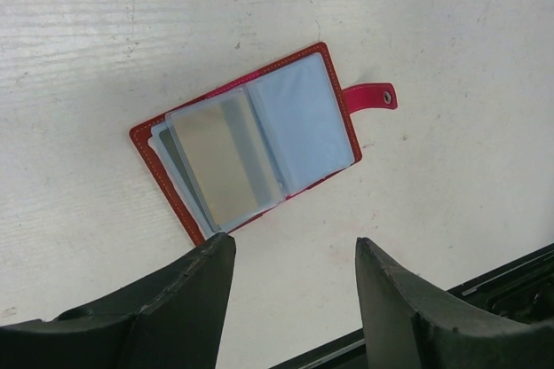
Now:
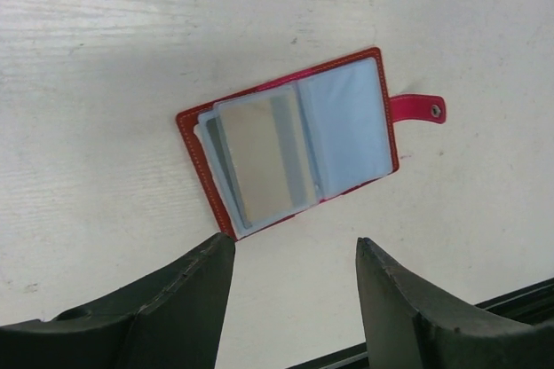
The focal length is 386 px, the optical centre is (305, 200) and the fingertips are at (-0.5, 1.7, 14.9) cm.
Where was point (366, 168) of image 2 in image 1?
[327, 161]
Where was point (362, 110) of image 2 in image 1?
[315, 105]
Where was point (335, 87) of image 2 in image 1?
[284, 86]
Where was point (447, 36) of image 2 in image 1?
[393, 23]
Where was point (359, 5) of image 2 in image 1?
[298, 3]
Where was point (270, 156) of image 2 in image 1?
[229, 160]
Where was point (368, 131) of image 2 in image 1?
[324, 125]
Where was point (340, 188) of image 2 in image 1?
[304, 183]
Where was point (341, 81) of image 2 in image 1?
[290, 79]
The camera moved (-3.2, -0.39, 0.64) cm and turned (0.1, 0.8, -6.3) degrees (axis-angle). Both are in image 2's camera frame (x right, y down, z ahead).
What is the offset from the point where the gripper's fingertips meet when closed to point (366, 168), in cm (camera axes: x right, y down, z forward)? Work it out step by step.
Same point in image 1: (327, 161)
Lens distortion: small
With the camera's turn undone = (327, 161) rotated by (-0.1, -0.8, 6.3) degrees = (326, 164)
Parallax in x = 326 − 366 = -40 px
Pixels from centre = 326 − 305 = 21 px
Depth = (focal length × move right − pixels from centre × move ahead) ÷ parallax = (386 × (-3.2) − 21 × 0.64) ÷ (-40) = (-1235.2 − 13.44) ÷ (-40) = -1248.64 ÷ (-40) = 31.2 cm
Right of the camera = (x − centre x) × depth ÷ focal length = (366 − 305) × 31.2 ÷ 386 = 4.9 cm
Down from the camera = (y − centre y) × depth ÷ focal length = (168 − 200) × 31.2 ÷ 386 = -2.6 cm
Offset = (right, down, depth) − fingertips = (4.9, -2.6, 31.2) − (-0.5, 1.7, 14.9) = (5.4, -4.3, 16.3) cm
Between the fingers? no
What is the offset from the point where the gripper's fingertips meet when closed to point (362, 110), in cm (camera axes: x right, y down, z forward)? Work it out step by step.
Same point in image 1: (315, 105)
Lens distortion: small
With the camera's turn undone = (315, 105) rotated by (-0.1, -0.8, 6.3) degrees = (320, 107)
Parallax in x = 320 − 362 = -42 px
Pixels from centre = 320 − 305 = 15 px
Depth = (focal length × move right − pixels from centre × move ahead) ÷ parallax = (386 × (-3.2) − 15 × 0.64) ÷ (-42) = (-1235.2 − 9.6) ÷ (-42) = -1244.8 ÷ (-42) = 29.6 cm
Right of the camera = (x − centre x) × depth ÷ focal length = (362 − 305) × 29.6 ÷ 386 = 4.4 cm
Down from the camera = (y − centre y) × depth ÷ focal length = (110 − 200) × 29.6 ÷ 386 = -6.9 cm
Offset = (right, down, depth) − fingertips = (4.4, -6.9, 29.6) − (-0.5, 1.7, 14.9) = (4.9, -8.6, 14.7) cm
Between the fingers? no
